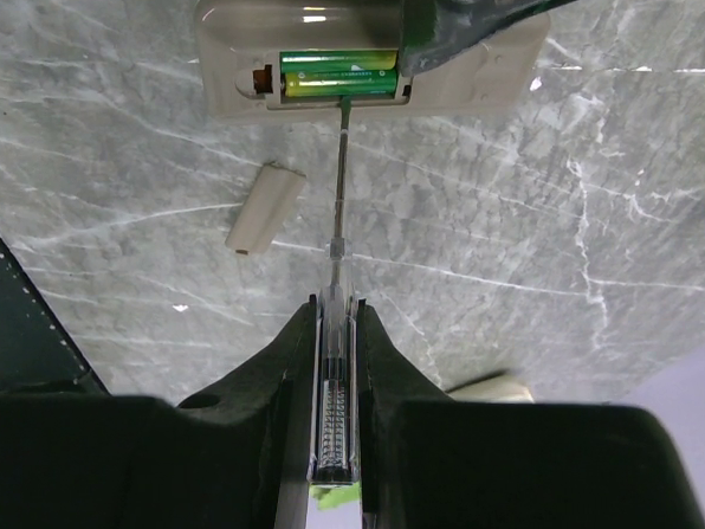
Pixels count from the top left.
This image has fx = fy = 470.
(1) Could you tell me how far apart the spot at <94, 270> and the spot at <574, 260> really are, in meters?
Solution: 0.333 m.
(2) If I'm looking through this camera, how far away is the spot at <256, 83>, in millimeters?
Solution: 165 mm.
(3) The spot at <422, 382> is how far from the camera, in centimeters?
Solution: 8.6 cm.
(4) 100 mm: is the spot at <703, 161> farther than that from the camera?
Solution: Yep.
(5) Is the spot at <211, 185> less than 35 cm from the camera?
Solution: Yep.
